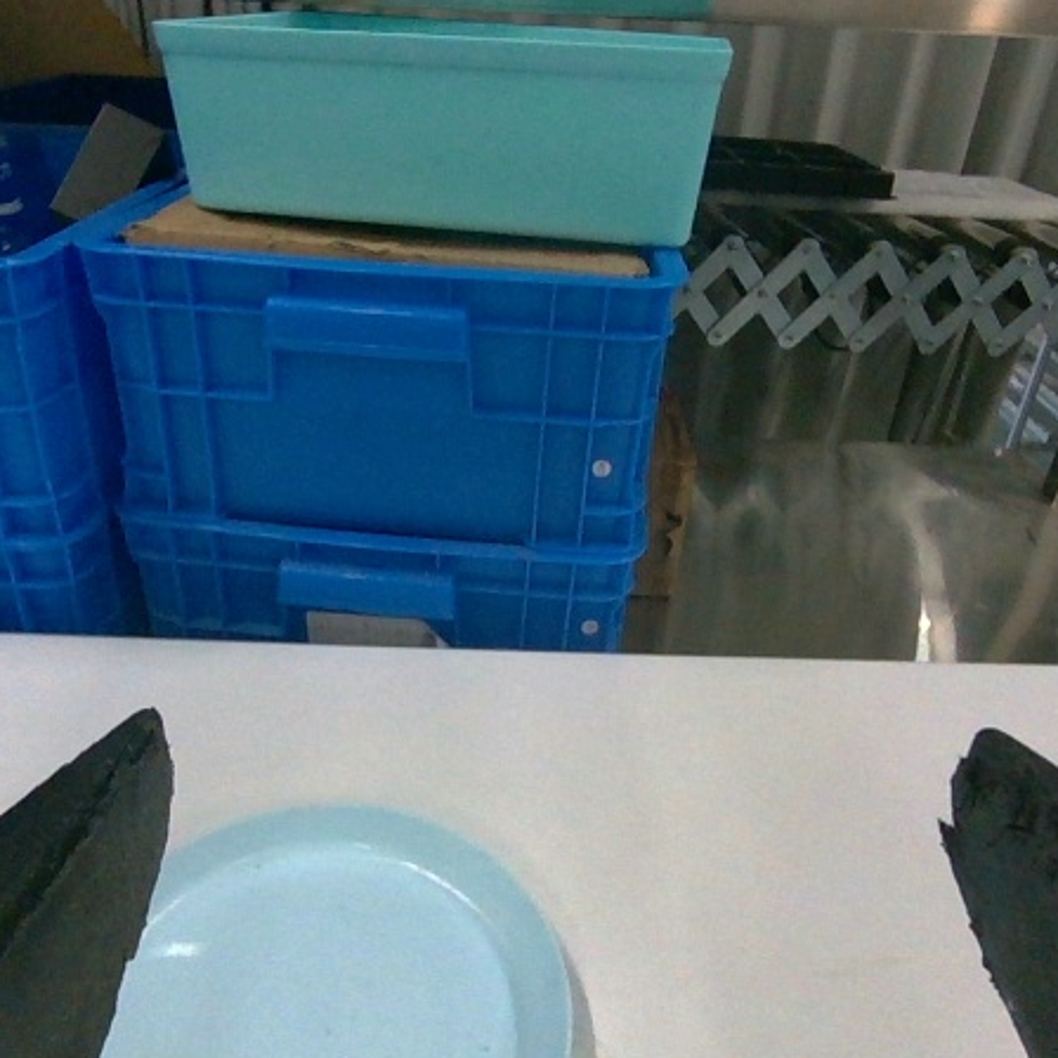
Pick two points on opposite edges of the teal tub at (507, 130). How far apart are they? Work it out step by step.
Real size ≈ 30.2 cm
Endpoints: (172, 109), (710, 143)
Size in pixels = √((710 - 172)² + (143 - 109)²) = 539 px
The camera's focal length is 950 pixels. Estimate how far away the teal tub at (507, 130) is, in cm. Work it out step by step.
Depth = focal length × real size / size in pixels = 950 × 30.2 / 539 = 53.2 cm
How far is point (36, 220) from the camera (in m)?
0.81
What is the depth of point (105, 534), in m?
0.57
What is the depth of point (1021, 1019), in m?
0.09
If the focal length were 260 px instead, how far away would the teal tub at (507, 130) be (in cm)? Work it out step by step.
Depth = focal length × real size / size in pixels = 260 × 30.2 / 539 = 14.6 cm
